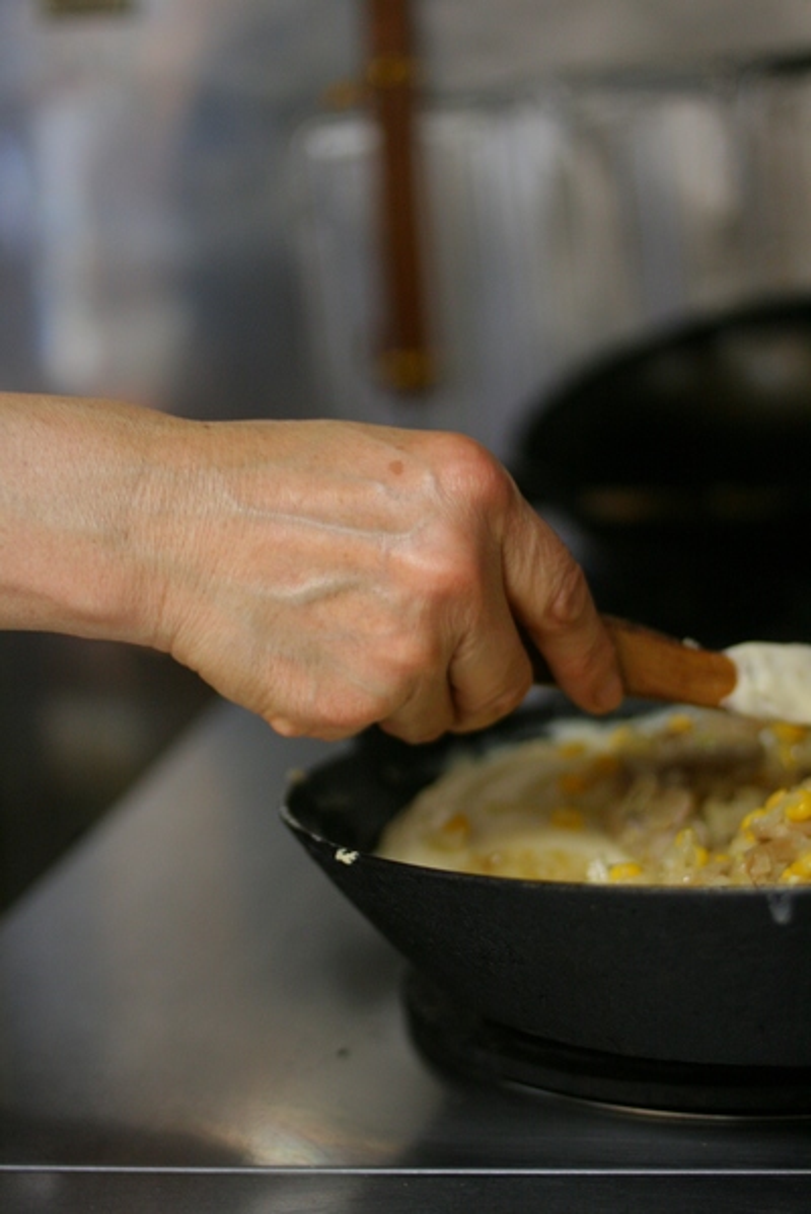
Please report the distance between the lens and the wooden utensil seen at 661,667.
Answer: roughly 53.9 centimetres
